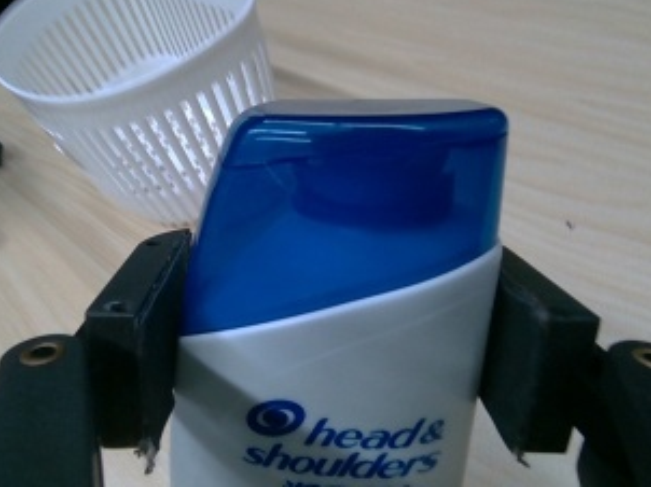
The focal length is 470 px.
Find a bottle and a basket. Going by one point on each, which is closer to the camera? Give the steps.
Bottle: at (345, 259), depth ≈ 7.1 cm
Basket: at (123, 50), depth ≈ 31.6 cm
Compare the depths: 7.1 < 31.6
Answer: bottle
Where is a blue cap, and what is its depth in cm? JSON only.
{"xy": [352, 203], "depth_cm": 7.1}
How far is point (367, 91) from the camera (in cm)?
30.7
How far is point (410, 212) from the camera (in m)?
0.071
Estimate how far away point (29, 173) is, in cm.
34.8
